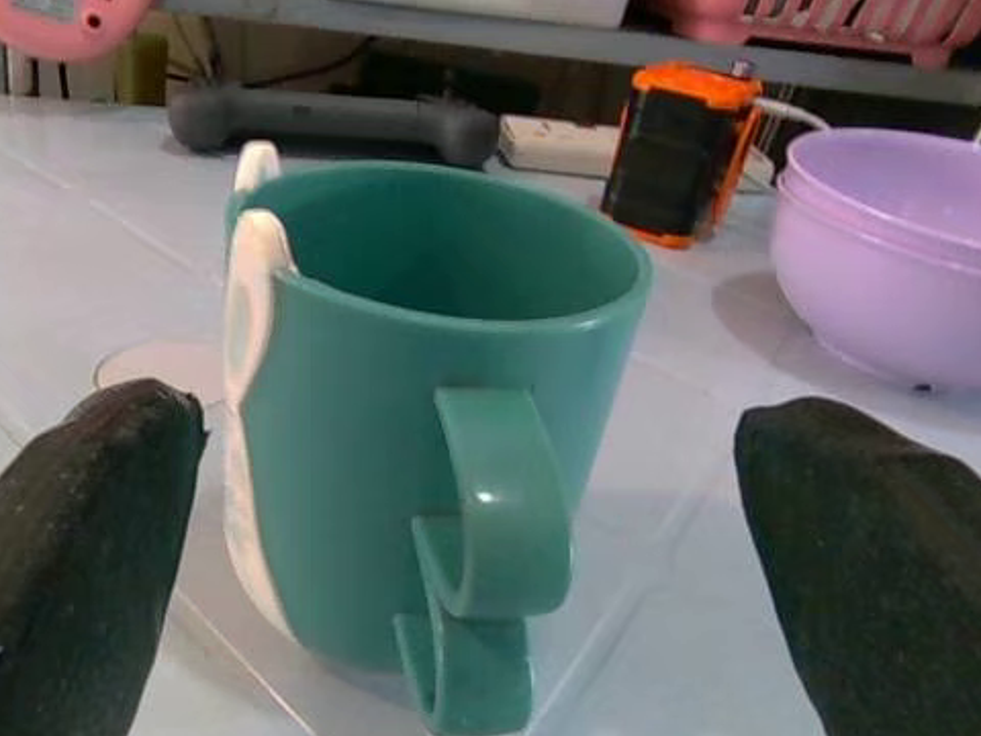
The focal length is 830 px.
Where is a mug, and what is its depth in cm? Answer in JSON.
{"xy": [426, 362], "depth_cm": 13.0}
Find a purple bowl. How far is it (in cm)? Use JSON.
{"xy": [906, 270], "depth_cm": 30.6}
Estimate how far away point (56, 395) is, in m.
0.27
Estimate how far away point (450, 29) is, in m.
0.58
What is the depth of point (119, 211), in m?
0.42
